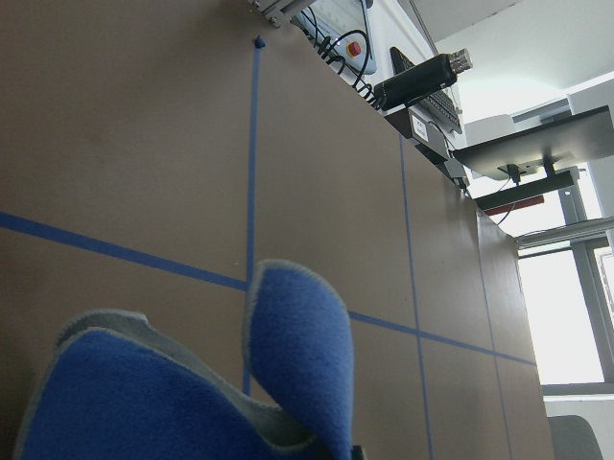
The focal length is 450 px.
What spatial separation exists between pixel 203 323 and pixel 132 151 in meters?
0.165

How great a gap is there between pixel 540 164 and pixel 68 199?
1166 mm

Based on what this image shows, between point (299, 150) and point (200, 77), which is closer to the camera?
point (200, 77)

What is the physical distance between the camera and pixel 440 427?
737mm

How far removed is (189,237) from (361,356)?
304 mm

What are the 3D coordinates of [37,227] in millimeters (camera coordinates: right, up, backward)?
(-190, 4, -313)

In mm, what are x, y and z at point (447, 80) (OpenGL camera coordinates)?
(320, 347, -1021)

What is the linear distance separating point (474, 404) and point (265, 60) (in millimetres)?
741

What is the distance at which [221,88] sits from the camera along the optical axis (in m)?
0.501

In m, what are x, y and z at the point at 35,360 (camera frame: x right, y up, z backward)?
(-0.179, -0.084, -0.292)

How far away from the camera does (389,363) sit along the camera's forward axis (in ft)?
2.145

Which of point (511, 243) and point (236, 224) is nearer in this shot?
point (236, 224)

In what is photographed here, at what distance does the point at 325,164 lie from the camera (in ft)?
2.113

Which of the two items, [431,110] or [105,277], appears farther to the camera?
[431,110]

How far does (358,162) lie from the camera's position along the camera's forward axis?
728 millimetres

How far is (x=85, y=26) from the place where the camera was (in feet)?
1.250

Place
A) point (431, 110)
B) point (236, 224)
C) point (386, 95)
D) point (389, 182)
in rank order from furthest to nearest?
point (431, 110) → point (386, 95) → point (389, 182) → point (236, 224)

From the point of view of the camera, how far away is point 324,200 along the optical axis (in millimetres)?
619

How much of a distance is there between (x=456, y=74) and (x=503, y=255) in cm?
58.5

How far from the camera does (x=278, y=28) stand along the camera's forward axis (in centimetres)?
62.3

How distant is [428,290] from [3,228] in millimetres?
692

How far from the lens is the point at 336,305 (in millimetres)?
204

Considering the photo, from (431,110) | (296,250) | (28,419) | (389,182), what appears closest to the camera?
(28,419)
